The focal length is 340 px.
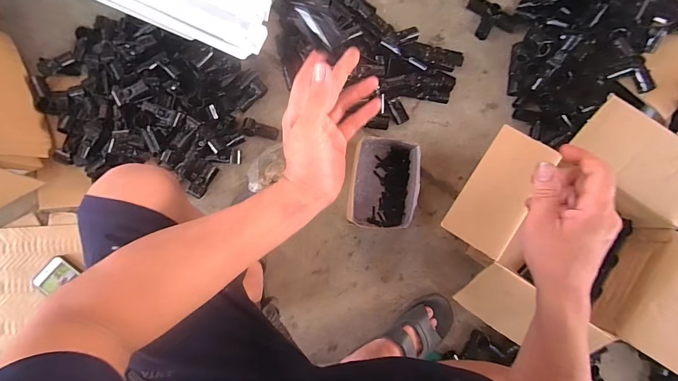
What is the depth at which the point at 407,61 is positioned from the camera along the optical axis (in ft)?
2.611

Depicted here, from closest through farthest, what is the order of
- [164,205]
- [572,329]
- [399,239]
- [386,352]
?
[572,329] → [164,205] → [386,352] → [399,239]

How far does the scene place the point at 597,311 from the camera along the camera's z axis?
76.8cm

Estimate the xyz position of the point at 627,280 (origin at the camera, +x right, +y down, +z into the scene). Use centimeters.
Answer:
(65.1, 20.4, 77.6)

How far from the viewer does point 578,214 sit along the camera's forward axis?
328 millimetres

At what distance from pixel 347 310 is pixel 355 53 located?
61.7 centimetres

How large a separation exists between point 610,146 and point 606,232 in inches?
20.22

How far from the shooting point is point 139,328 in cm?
31.7

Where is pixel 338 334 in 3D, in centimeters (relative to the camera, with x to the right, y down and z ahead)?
(-0.1, 34.3, 81.7)

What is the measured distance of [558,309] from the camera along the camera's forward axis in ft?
1.100

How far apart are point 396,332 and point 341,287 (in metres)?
0.159

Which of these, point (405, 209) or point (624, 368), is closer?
point (405, 209)

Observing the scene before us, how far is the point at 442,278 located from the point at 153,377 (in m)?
0.634

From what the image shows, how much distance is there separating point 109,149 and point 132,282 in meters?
0.553

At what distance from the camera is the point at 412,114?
844 mm

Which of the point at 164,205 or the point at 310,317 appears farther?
the point at 310,317

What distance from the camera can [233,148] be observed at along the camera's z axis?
2.572ft

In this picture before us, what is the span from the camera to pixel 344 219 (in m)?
0.817

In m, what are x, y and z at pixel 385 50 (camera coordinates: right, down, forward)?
(0.107, -0.320, 0.785)

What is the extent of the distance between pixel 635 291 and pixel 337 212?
679 mm

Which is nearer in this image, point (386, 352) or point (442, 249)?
point (386, 352)

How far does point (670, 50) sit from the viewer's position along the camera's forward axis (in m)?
0.783

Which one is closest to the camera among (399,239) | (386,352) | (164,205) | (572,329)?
(572,329)
